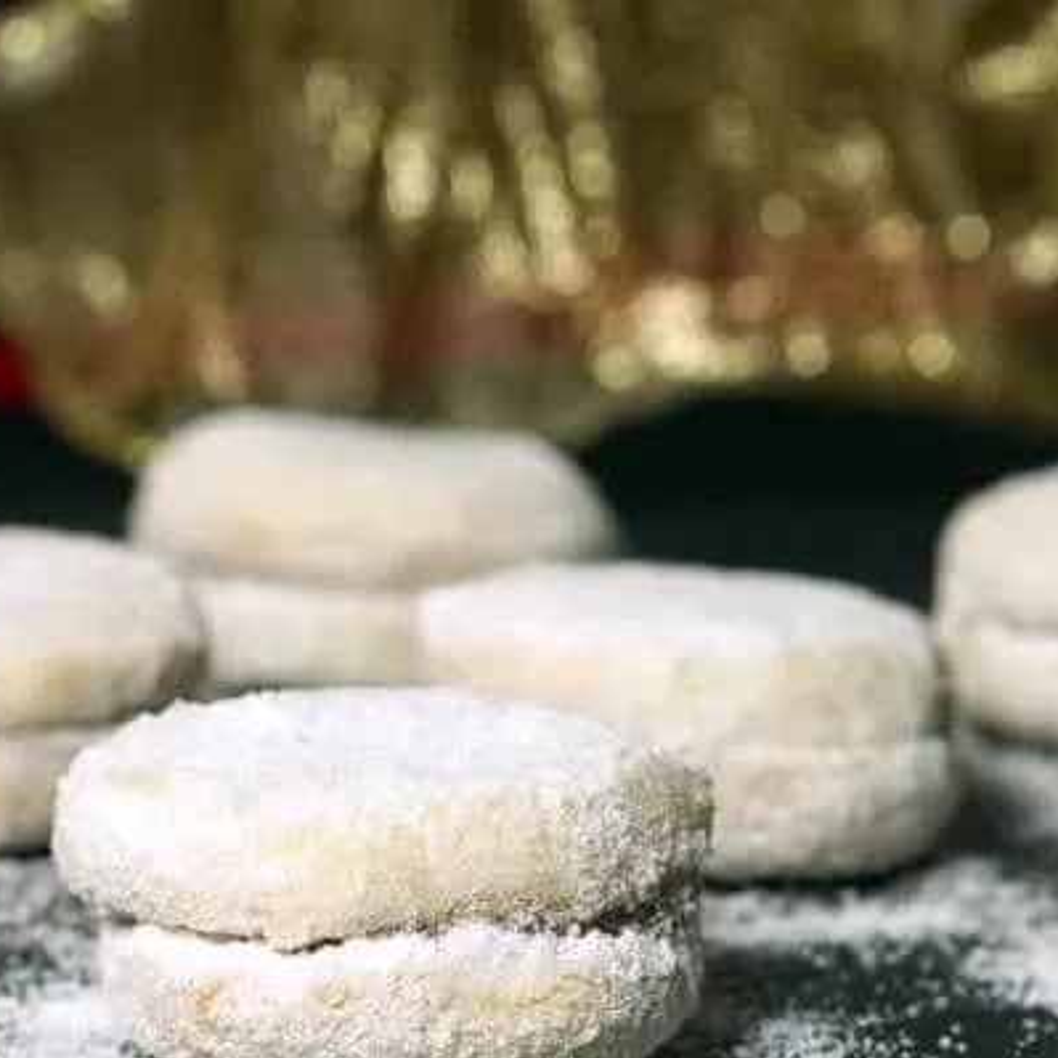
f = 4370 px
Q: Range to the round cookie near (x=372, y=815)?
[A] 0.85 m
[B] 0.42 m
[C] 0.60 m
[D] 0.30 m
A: D
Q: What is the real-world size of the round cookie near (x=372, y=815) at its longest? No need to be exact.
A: 0.04 m.
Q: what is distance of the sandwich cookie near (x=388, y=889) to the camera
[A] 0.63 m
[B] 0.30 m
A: B
